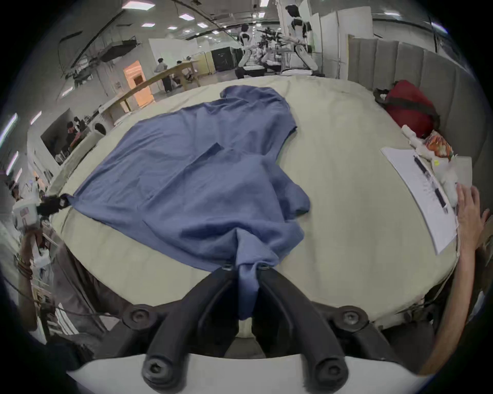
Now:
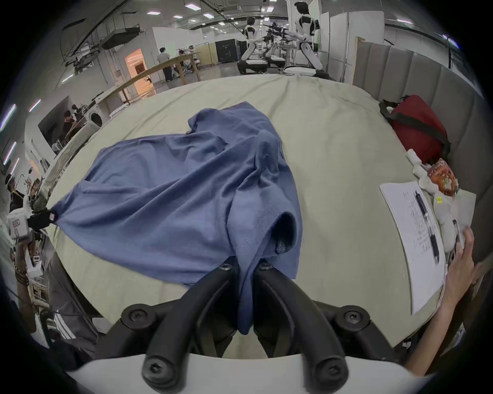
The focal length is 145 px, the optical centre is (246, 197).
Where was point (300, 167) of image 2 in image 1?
[312, 136]
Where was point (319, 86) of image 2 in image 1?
[317, 82]
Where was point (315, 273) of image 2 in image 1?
[343, 209]
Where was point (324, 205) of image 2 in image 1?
[337, 161]
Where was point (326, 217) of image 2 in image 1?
[341, 168]
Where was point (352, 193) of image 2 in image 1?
[358, 153]
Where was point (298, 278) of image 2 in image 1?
[330, 214]
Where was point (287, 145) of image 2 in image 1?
[298, 123]
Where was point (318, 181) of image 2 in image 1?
[328, 145]
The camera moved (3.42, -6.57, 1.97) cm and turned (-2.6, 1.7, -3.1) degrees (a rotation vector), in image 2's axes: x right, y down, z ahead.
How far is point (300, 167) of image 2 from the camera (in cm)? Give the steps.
Match in image 1: (312, 136)
Lens distortion: too large to triangulate
Depth ≈ 20.6 cm
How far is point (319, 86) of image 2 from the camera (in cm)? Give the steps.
Match in image 1: (317, 82)
Lens distortion: too large to triangulate
Depth ≈ 47.5 cm
